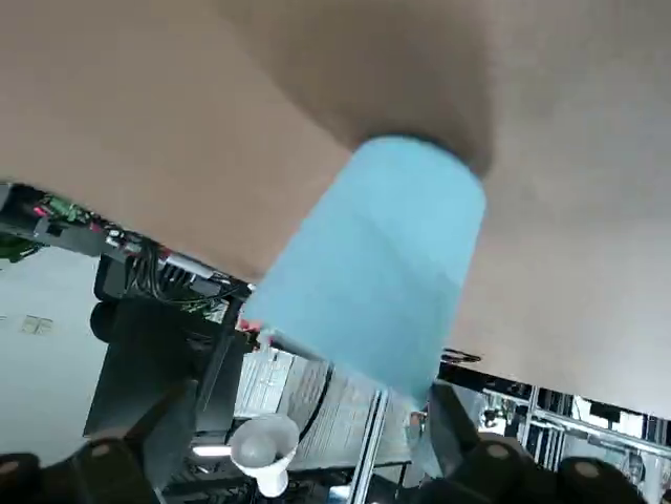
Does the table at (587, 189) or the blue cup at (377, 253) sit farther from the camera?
the table
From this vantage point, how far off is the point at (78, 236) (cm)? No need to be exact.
65 centimeters
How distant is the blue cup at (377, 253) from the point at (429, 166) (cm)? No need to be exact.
4 centimeters
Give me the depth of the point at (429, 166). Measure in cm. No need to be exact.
15 centimeters
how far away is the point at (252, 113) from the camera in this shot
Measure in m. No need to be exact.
0.18 meters
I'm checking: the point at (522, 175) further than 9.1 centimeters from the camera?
yes
